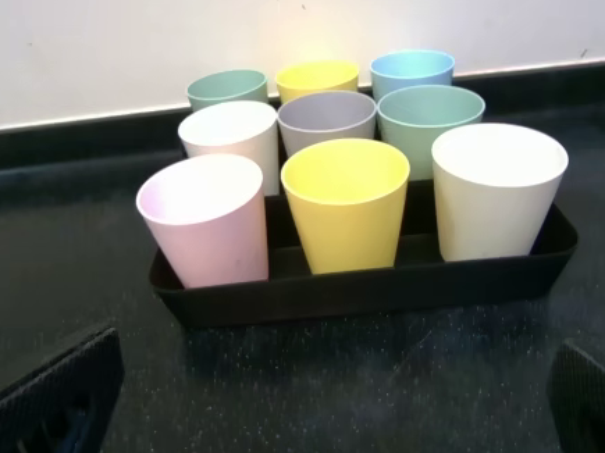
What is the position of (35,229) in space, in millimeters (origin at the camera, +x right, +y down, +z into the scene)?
(-246, 3, 418)

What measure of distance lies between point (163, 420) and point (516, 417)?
0.184 metres

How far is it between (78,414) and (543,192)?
232mm

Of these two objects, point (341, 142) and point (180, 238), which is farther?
point (341, 142)

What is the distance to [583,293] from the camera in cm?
27.9

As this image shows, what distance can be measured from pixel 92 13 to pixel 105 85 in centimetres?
7.2

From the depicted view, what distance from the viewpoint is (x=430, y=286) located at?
270 millimetres

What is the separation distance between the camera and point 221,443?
0.756ft

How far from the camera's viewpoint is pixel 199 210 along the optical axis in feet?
0.957

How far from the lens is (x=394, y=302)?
279 millimetres

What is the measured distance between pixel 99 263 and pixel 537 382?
320 millimetres

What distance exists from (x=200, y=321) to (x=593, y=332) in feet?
0.767

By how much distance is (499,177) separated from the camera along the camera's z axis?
28.2 cm

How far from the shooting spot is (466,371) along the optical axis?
0.247 meters

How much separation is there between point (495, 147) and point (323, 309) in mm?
148

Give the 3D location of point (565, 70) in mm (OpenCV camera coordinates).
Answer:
(268, -159, 449)

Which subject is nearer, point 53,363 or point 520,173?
point 53,363

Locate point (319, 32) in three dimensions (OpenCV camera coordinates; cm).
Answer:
(1.7, -19.5, 44.9)

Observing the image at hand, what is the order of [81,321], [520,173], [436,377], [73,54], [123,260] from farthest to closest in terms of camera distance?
[73,54], [123,260], [81,321], [520,173], [436,377]

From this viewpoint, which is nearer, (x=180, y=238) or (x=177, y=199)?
(x=180, y=238)

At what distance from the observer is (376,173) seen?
288mm

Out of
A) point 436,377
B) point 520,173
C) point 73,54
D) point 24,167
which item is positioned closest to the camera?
point 436,377

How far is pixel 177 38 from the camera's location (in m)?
0.455
